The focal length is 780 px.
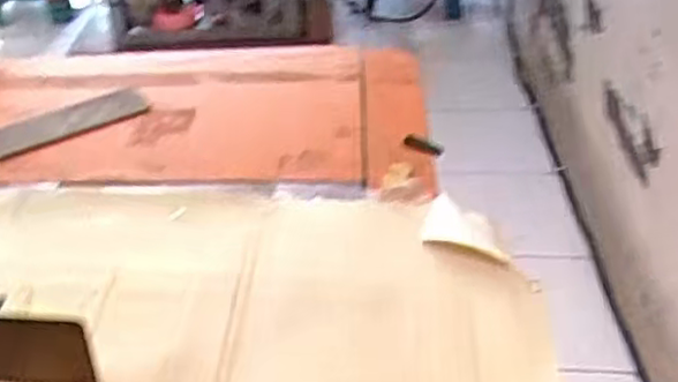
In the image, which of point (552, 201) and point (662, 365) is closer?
point (662, 365)

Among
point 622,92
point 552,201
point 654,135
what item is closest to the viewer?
point 654,135

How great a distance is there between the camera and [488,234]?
1.725 feet

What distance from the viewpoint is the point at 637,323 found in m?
1.531

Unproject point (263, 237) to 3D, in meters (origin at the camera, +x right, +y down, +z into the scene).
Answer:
(-0.051, 0.030, 0.521)

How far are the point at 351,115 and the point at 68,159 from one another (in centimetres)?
23.7

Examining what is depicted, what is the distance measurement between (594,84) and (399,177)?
45.03 inches

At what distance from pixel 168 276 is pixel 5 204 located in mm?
161

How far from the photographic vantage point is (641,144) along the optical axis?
145.0cm

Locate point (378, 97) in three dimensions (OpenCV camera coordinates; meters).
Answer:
(0.034, -0.084, 0.704)

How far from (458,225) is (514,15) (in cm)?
226.3

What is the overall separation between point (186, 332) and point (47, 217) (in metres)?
0.163

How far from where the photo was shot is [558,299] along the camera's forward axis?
1.637 metres

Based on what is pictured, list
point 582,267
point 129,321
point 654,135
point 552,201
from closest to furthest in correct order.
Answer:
point 129,321, point 654,135, point 582,267, point 552,201

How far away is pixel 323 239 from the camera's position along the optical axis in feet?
1.722

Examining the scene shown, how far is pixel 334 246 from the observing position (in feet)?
1.706

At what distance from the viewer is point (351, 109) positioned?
675 mm

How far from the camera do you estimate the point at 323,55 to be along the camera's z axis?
737 millimetres

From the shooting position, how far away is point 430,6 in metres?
2.902

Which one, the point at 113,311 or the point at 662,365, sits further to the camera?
the point at 662,365

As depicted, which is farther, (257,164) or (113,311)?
(257,164)

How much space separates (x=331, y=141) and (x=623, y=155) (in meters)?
1.012

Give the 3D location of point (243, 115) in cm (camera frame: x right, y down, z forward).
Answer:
(-8.1, -6.3, 65.7)
